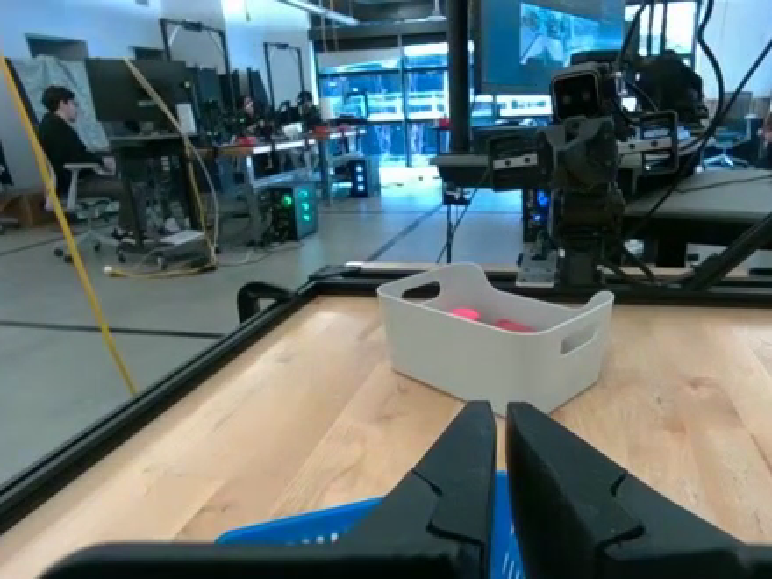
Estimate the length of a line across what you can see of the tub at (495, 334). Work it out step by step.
True size ≈ 20.7 cm
Edges: (382, 317), (602, 363)
Size in pixels = √((602 - 382)² + (363 - 317)²) = 225 px
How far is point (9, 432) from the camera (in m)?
2.170
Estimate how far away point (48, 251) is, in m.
4.981
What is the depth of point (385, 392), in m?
0.531
